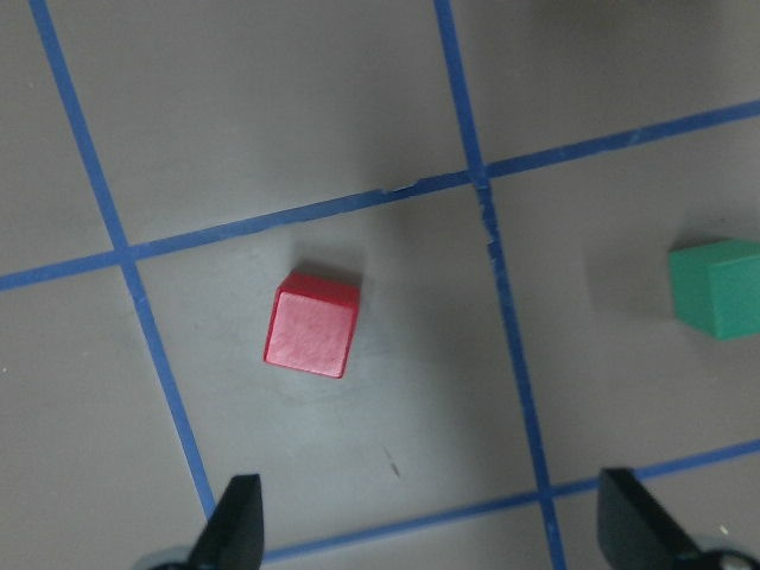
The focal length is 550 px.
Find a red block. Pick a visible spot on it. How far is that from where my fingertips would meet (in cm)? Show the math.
Where the fingertips would meet: at (425, 484), depth ≈ 16.0 cm
Red block: at (311, 327), depth ≈ 28.4 cm
Ahead = object depth - fingertip depth = 28.4 - 16.0 = 12.4 cm
Right of the fingertips ≈ -5.0 cm
Down from the fingertips ≈ -3.6 cm
Distance = sqrt(ahead^2 + right^2 + down^2) = sqrt(12.4^2 + (-5.0)^2 + (-3.6)^2) = 13.8 cm
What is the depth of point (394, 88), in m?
0.285
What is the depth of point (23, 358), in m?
0.309
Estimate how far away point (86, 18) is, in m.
0.279
